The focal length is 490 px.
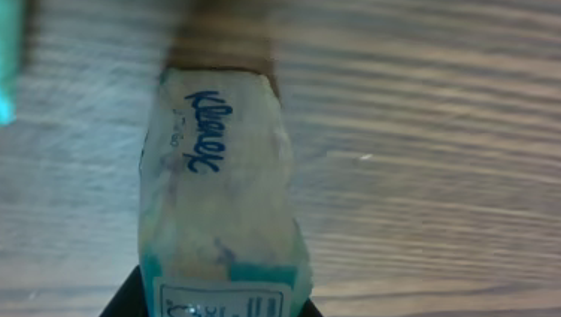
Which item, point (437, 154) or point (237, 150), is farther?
point (437, 154)

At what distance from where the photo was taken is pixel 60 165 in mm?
115

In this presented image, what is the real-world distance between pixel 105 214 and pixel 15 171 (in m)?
0.026

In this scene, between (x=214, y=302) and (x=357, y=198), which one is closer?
(x=214, y=302)

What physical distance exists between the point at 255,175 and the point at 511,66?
6.9 centimetres

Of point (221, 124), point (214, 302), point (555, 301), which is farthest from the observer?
point (555, 301)

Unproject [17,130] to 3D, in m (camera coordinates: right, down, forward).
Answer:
(-0.061, -0.006, 0.107)

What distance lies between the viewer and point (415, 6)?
0.331 feet

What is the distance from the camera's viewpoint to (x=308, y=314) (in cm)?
7.5

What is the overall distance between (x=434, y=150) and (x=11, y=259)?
0.394 ft

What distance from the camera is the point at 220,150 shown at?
0.085 m

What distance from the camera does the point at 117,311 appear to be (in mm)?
73

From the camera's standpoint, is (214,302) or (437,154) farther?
(437,154)

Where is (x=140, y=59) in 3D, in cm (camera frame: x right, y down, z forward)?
(-3.0, -2.1, 9.9)

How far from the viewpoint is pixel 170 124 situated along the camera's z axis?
90 mm

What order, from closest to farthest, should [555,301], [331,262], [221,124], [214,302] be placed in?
1. [214,302]
2. [221,124]
3. [331,262]
4. [555,301]

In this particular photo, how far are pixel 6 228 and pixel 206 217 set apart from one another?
8.2 centimetres

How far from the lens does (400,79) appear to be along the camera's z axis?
0.367 feet

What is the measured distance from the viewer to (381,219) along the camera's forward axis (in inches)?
5.56

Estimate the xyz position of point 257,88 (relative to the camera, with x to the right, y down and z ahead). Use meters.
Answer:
(-0.005, -0.015, 0.101)

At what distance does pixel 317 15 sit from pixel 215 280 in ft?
0.188

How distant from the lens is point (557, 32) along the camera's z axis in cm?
10.9

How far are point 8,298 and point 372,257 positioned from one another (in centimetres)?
11.2
